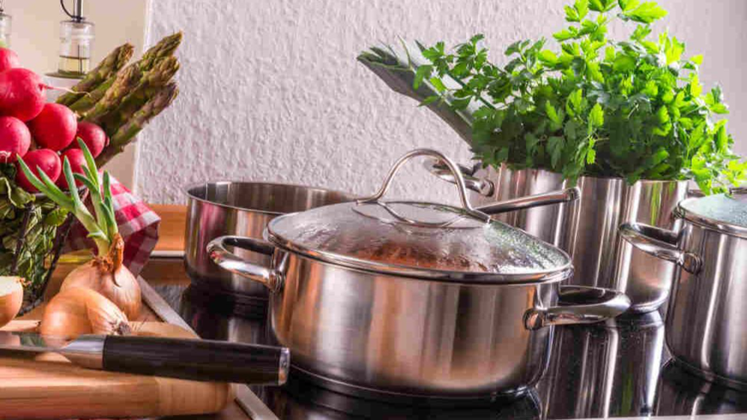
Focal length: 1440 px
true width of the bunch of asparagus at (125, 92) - 7 cm.
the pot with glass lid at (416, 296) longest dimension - 30 cm.
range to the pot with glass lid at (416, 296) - 103 cm.
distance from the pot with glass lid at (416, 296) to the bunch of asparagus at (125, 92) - 36 cm.
